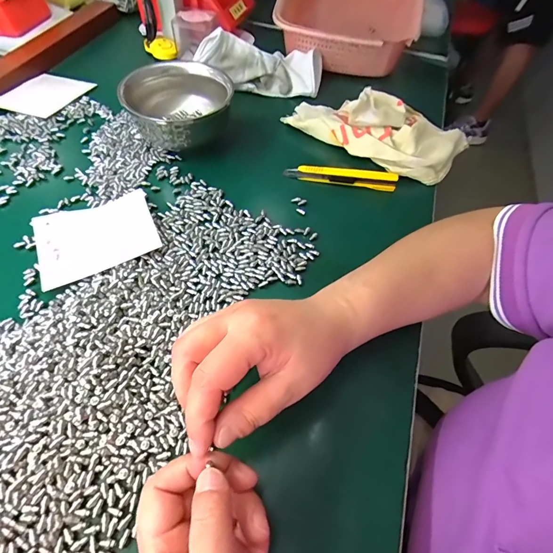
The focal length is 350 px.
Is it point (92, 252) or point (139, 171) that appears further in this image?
point (139, 171)

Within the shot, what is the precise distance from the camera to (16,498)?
0.226m

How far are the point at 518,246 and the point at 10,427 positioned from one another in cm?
40.9

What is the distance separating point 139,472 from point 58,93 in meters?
0.541

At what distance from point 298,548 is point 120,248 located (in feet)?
0.944

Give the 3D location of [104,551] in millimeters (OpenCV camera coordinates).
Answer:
(-105, 168, 213)

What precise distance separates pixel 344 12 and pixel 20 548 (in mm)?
988

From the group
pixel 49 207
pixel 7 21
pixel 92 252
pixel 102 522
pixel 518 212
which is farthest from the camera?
pixel 7 21

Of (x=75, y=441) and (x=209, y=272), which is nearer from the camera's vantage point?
(x=75, y=441)

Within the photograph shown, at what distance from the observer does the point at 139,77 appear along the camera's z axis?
0.390 meters

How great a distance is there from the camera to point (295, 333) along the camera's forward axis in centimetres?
21.0

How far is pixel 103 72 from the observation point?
532 mm

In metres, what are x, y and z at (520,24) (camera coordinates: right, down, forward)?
(1.130, -1.165, 1.615)

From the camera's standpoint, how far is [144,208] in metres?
0.355

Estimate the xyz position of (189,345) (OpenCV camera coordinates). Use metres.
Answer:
(-0.050, 0.040, 0.202)

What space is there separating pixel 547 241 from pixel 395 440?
191 millimetres

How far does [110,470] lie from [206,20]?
59.0cm

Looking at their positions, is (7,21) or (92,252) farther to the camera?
(7,21)

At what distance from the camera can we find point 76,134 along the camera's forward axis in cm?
44.3

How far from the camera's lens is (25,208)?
0.373m

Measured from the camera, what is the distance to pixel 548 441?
21.6cm

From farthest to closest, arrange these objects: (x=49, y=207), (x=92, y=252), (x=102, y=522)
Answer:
(x=49, y=207) > (x=92, y=252) > (x=102, y=522)

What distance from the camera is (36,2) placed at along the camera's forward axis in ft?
1.799
